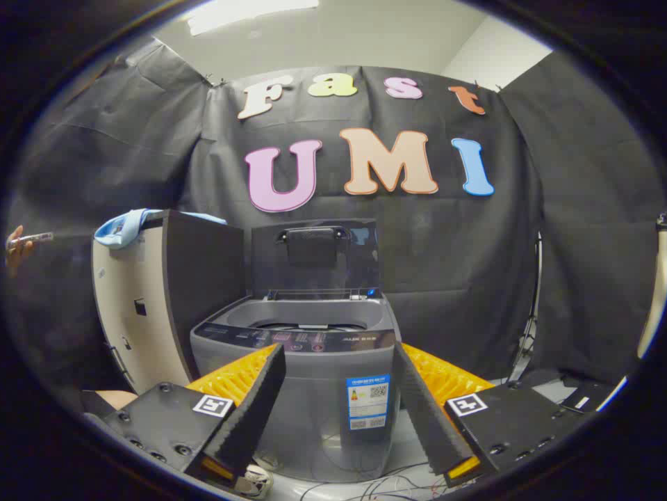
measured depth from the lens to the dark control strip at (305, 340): 12.6 in.
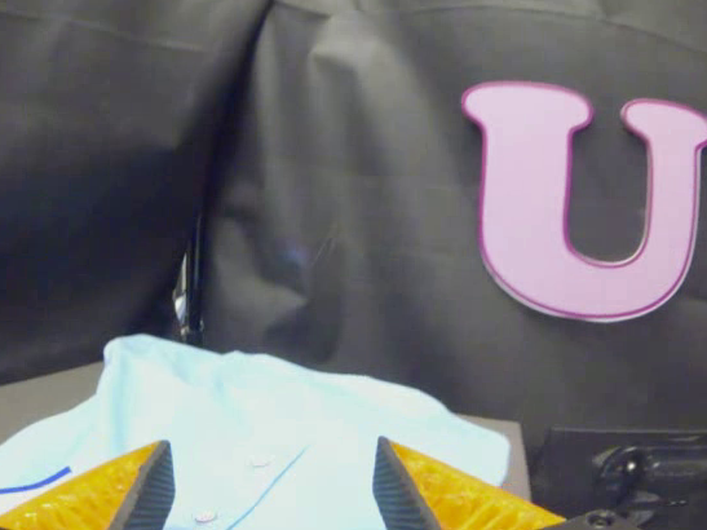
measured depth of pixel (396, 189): 19.5 in.
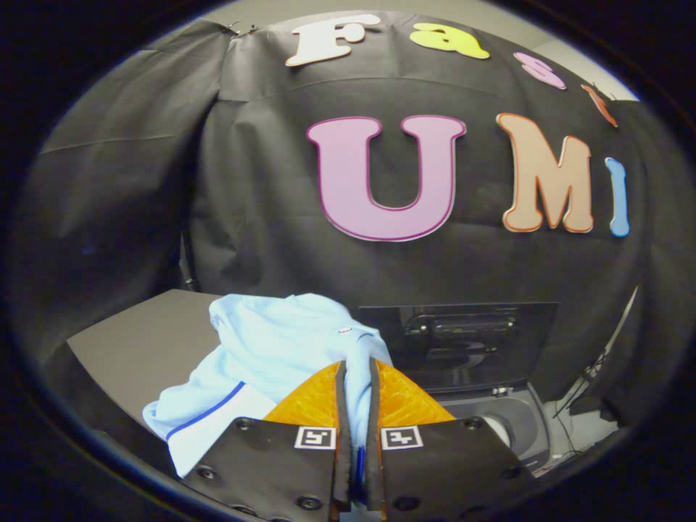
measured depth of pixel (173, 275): 18.3 in.
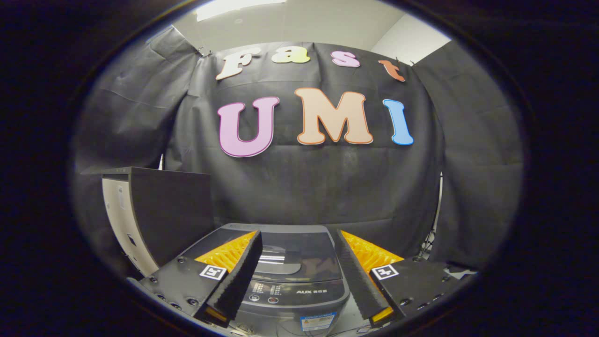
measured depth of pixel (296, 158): 23.2 in.
